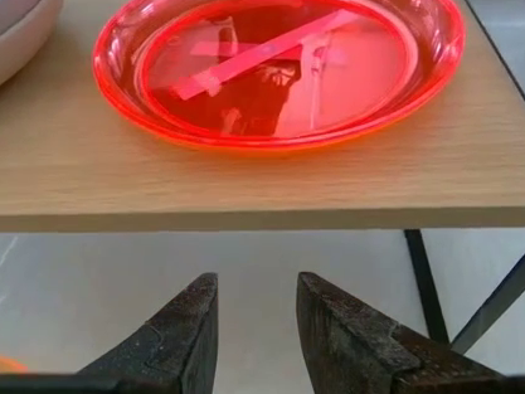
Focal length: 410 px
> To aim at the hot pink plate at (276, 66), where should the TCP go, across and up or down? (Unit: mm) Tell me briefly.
About 14 mm to the right and 61 mm up.
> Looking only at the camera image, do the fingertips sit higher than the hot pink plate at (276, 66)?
No.
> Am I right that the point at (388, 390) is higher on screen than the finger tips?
No.
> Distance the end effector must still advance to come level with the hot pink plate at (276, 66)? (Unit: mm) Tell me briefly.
102 mm.
